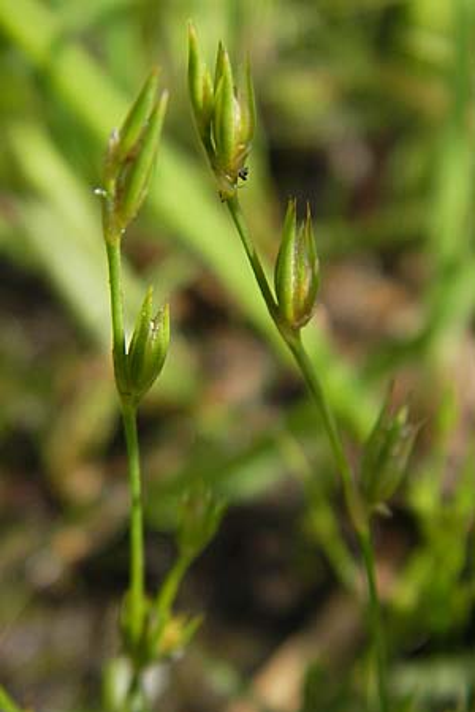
End to end, the cluster of buds seen at (116, 222) spans about 1.3 centimetres.
Along its longest axis, the branching stem seen at (132, 445) measures 1.7 centimetres.
The branching stem seen at (132, 445) and the rush plant seen at (135, 383) are 0.3 centimetres apart.
